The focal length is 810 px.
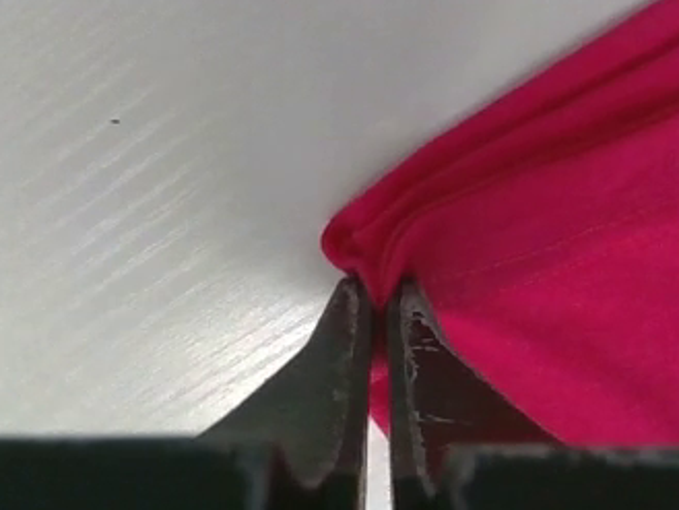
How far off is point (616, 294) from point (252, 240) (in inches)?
2.81

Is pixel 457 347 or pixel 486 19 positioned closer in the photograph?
pixel 486 19

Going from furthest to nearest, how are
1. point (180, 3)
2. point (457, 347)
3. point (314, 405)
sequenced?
point (457, 347), point (180, 3), point (314, 405)

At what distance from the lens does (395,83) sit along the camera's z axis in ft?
0.46

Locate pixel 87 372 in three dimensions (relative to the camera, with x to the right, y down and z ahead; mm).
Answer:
(-50, 23, 163)

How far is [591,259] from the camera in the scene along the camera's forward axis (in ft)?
0.50

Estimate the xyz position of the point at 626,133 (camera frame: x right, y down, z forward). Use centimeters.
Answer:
(5.2, -2.2, 14.4)

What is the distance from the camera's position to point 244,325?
0.16m

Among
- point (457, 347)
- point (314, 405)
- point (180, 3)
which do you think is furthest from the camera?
point (457, 347)

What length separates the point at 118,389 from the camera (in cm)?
16.4

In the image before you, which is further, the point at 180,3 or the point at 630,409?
the point at 630,409

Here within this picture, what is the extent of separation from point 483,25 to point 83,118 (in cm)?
7.2

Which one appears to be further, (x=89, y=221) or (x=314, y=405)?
(x=89, y=221)

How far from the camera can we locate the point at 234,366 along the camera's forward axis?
163mm

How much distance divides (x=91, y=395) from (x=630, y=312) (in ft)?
0.35

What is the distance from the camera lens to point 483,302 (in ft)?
0.51

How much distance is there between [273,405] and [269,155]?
0.06 meters

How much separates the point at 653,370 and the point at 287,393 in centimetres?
9.8

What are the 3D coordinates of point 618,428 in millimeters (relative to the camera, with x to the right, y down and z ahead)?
(58, 36, 168)

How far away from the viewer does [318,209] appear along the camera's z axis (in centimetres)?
15.0

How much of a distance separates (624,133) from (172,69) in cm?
8.2

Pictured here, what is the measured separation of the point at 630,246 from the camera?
152 millimetres

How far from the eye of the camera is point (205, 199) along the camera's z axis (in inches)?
5.85
